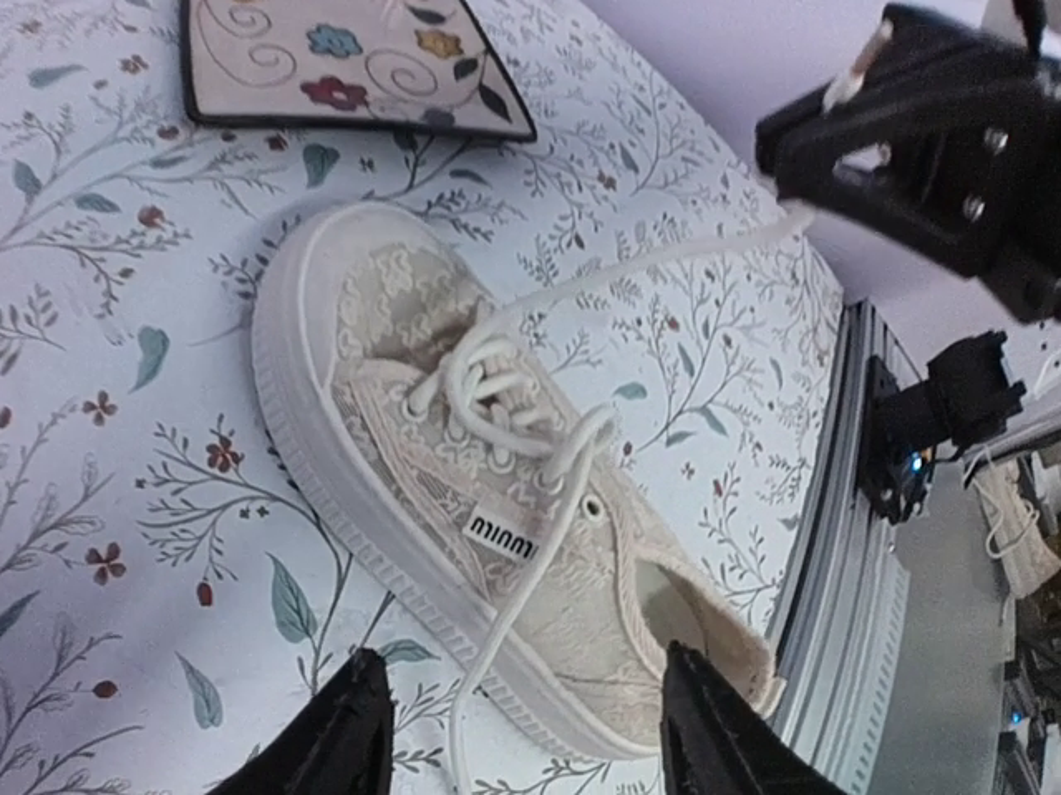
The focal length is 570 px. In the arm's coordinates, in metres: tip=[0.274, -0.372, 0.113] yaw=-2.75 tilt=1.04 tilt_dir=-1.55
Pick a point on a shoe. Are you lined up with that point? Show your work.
Shoe: at (440, 454)
Spot straight below the gripper: (361, 664)
Error right in the image ~ 0.006 m
Error up in the image ~ 0.065 m
Image right, in the arm's axes = (cos(yaw), sin(yaw)) = (cos(-2.75), sin(-2.75)) = (-0.924, -0.382)
Image up, in the arm's axes = (-sin(yaw), cos(yaw)) = (0.382, -0.924)
Move = error right * image right + error up * image up = 0.006 * (-0.924, -0.382) + 0.065 * (0.382, -0.924) = (0.019, -0.062) m
New position = tip + move = (0.274, -0.372) + (0.019, -0.062) = (0.293, -0.434) m
Distance to move = sqrt(0.019**2 + (-0.062)**2) = 0.065 m
Lined up (within 0.02 m)? 0.065 >= 0.02, so no
